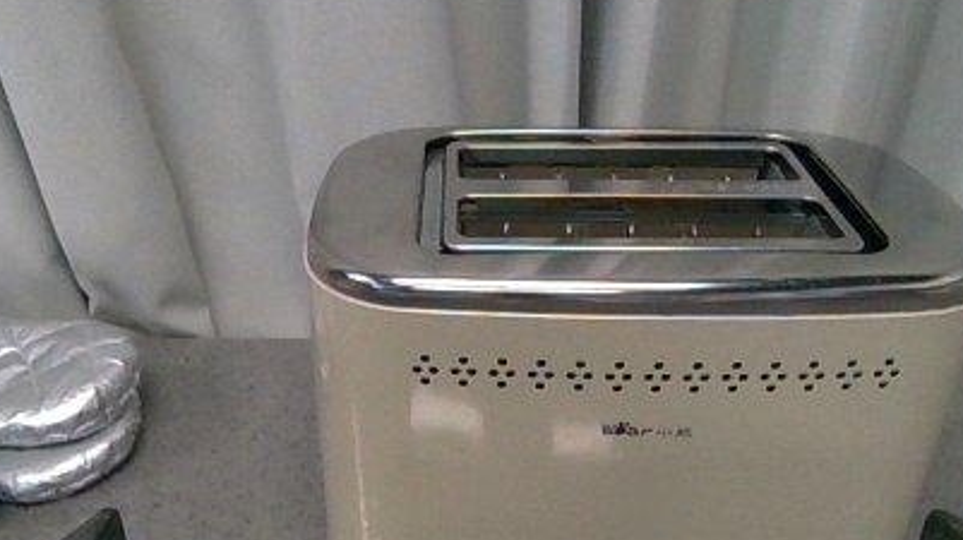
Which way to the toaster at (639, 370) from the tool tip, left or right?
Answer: Hmm, right.
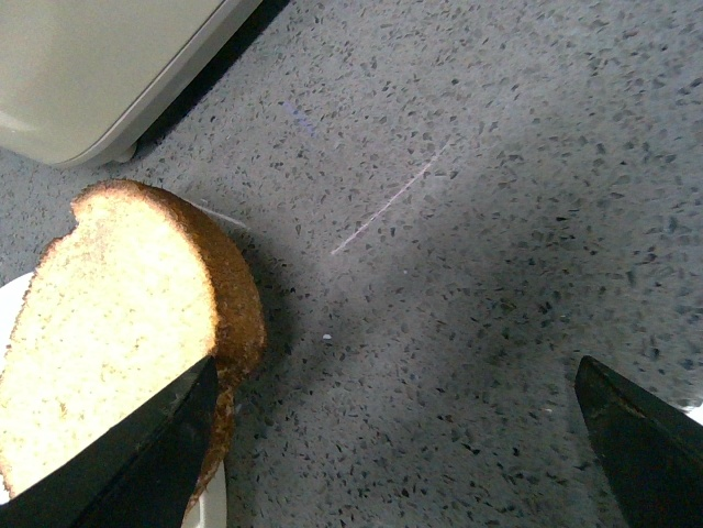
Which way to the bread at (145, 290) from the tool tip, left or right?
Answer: Hmm, left.
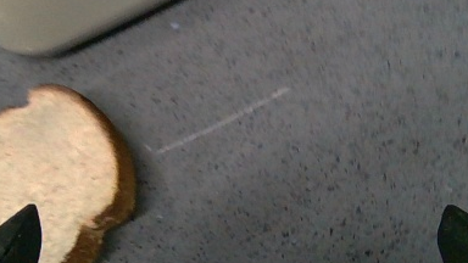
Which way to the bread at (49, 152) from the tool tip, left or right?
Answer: Hmm, left.
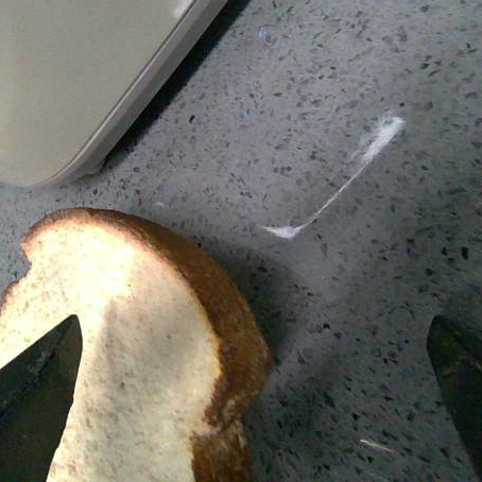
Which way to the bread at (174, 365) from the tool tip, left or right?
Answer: Hmm, left.
